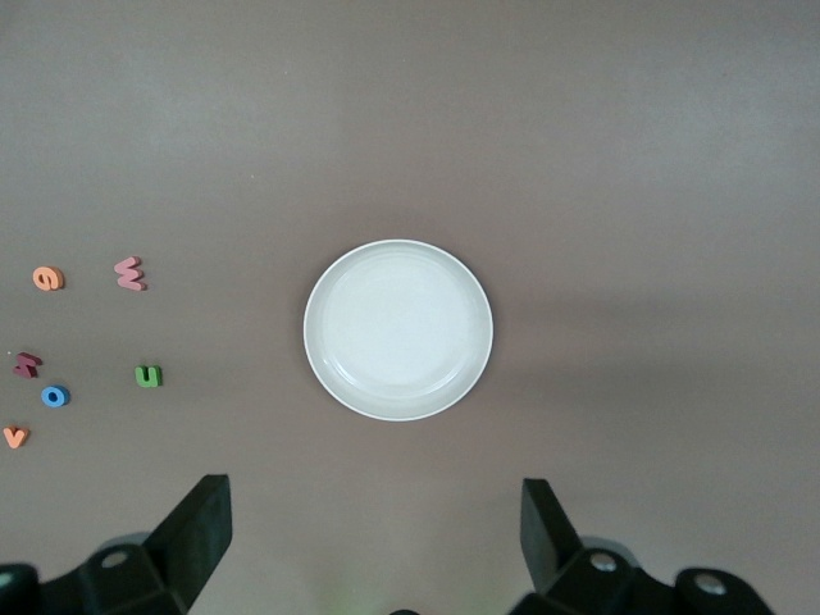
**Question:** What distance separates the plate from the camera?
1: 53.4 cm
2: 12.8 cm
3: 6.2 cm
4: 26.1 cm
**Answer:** 1: 53.4 cm

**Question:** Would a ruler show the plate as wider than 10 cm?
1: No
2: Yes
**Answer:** 2: Yes

